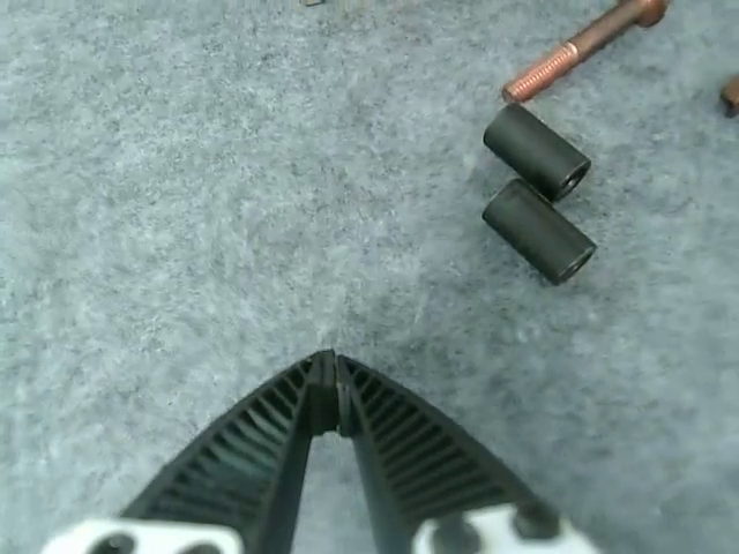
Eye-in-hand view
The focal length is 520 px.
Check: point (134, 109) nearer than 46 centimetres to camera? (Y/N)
Y
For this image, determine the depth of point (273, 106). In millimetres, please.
216 millimetres
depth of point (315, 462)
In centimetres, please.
16.1 centimetres
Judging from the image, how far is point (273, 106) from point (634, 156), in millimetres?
141 millimetres
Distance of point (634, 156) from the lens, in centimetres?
18.8 centimetres
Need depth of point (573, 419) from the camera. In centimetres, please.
15.7 centimetres
